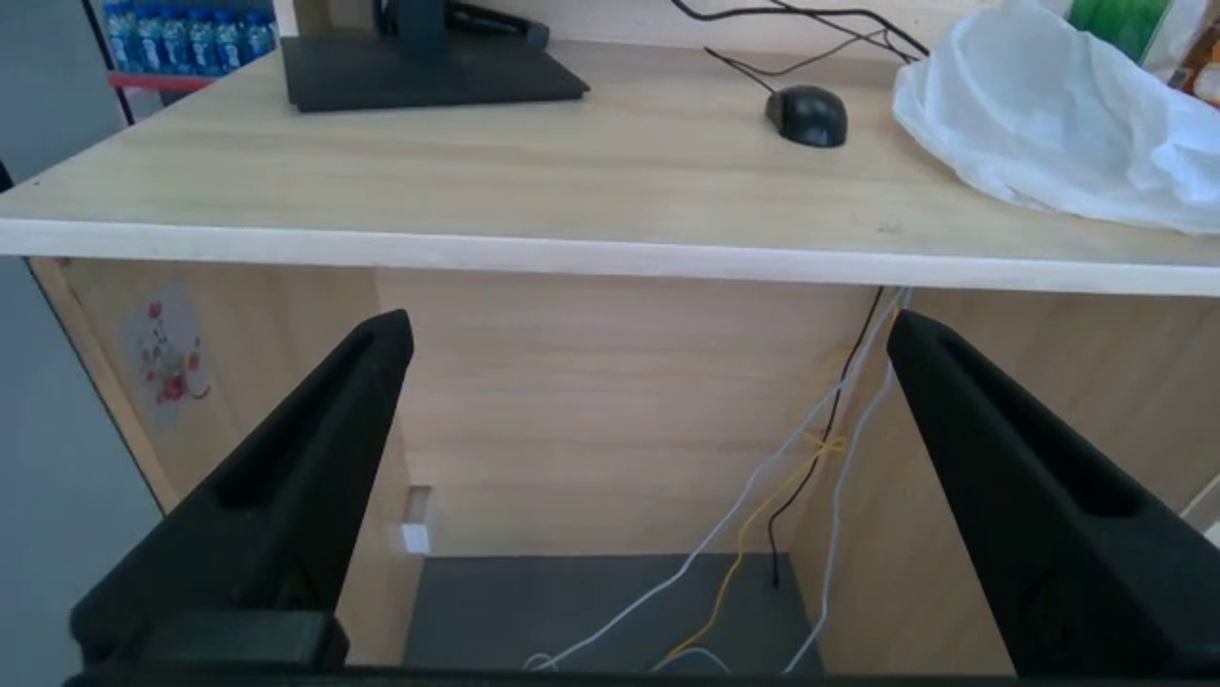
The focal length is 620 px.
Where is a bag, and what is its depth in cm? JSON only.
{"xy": [1068, 105], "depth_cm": 36.3}
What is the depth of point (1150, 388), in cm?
53.7
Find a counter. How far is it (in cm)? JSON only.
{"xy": [572, 172], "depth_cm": 38.0}
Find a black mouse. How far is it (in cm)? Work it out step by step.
Position in the image: (807, 115)
Opposite edges: (767, 117), (847, 117)
Size in the image = 847 - 767 = 80 px
Real size ~ 6.0 cm
Distance from the camera = focal length * real size / size in the image = 620 * 6.0 / 80 = 46.5 cm
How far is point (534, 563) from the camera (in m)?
1.216
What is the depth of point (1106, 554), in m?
0.075
